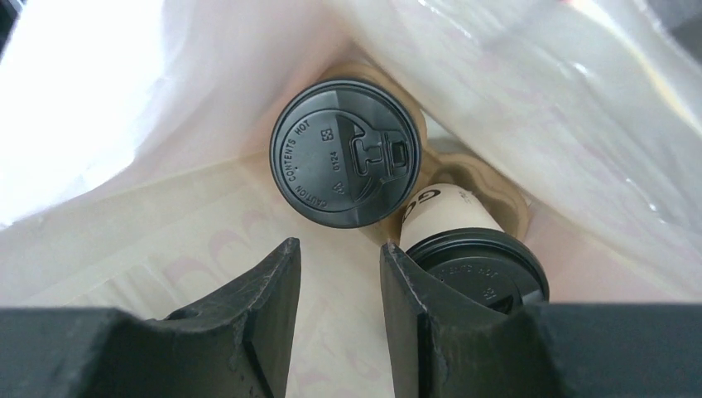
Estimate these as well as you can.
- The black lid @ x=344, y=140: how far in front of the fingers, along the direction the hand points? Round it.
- 7 centimetres
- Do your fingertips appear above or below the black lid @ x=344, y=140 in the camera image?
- below
